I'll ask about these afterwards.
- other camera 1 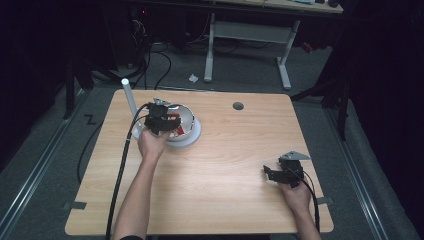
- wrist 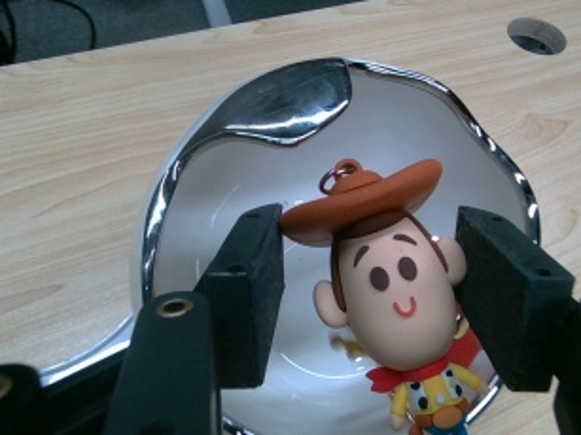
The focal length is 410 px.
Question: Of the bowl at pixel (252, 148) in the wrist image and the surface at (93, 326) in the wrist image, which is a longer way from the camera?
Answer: the surface at (93, 326) in the wrist image

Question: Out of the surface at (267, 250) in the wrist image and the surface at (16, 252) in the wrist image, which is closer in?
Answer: the surface at (267, 250) in the wrist image

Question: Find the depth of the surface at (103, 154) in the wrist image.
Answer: 255 mm

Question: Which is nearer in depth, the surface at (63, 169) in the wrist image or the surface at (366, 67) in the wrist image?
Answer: the surface at (366, 67) in the wrist image

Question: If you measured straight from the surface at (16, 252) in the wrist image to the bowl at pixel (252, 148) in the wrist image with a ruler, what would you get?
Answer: 170 mm

